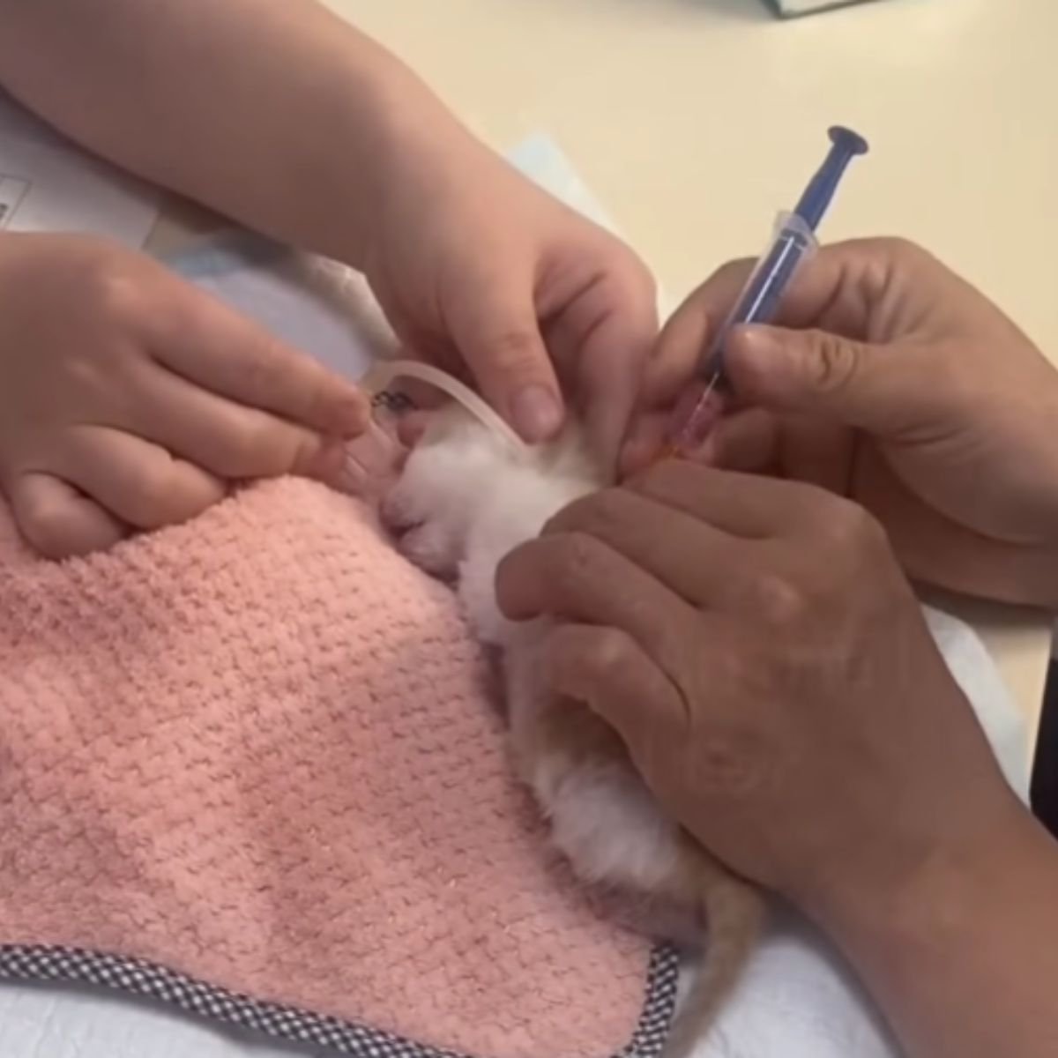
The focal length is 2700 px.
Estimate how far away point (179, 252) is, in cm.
81.7
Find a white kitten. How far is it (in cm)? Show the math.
Location: (551, 733)
Opposite edges: (435, 416), (715, 1009)
Apparent size = sqrt((715 - 435)**2 + (1009 - 416)**2) = 656 px
Physical size ~ 16.1 cm
Depth = focal length * physical size / apparent size = 2700 * 16.1 / 656 = 66.3 cm
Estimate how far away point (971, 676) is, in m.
0.721
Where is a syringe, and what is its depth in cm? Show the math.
Location: (765, 287)
Opposite edges: (673, 453), (853, 132)
Apparent size = sqrt((853 - 673)**2 + (453 - 132)**2) = 368 px
Physical size ~ 9.6 cm
Depth = focal length * physical size / apparent size = 2700 * 9.6 / 368 = 70.4 cm
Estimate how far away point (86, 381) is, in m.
0.716
